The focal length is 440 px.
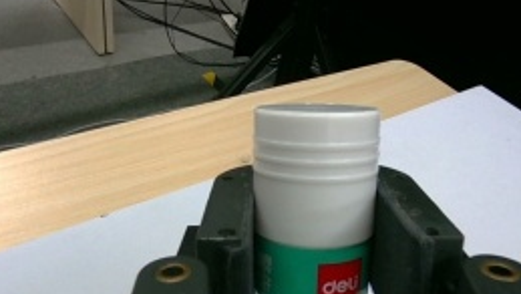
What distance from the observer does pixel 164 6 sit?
78.87 inches

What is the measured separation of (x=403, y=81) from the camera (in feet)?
1.564

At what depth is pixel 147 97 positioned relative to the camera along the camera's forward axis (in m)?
1.517

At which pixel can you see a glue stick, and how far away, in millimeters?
(314,262), 79 millimeters

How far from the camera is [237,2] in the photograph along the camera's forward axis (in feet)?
6.938

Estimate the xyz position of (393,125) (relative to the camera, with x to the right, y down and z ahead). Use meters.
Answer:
(0.113, -0.018, 0.370)

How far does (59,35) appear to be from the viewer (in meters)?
1.717

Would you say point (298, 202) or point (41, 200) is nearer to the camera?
point (298, 202)

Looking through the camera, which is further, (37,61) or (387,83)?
(37,61)

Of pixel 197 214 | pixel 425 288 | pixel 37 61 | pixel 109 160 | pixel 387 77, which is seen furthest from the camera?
pixel 37 61

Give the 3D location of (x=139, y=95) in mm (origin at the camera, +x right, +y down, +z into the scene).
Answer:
(-410, -173, 1516)

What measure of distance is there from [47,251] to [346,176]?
20.2 cm

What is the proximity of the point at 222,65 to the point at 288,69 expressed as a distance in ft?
1.427

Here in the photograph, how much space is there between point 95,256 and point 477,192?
268mm

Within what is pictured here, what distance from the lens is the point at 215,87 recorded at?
1626 millimetres

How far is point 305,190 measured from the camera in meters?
0.076

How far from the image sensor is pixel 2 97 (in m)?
1.380
